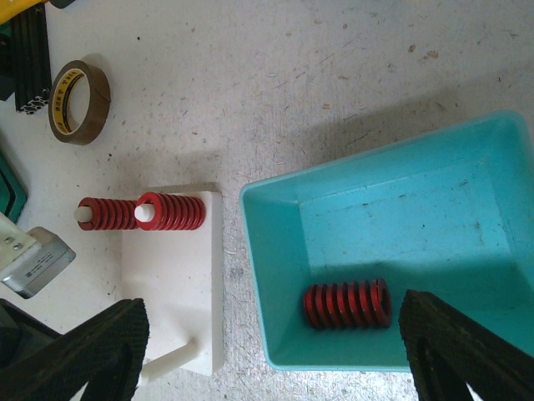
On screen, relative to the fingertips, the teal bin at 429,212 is higher.
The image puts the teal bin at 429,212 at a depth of 20.9 cm.
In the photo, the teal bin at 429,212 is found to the right of the gripper.
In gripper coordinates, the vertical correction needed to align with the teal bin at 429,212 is 3.0 cm down.
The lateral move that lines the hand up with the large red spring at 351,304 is 5.3 cm right.
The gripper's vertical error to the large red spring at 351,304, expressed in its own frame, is 7.9 cm down.
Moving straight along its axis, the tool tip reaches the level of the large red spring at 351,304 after 8.3 cm.
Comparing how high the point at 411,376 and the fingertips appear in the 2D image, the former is lower.
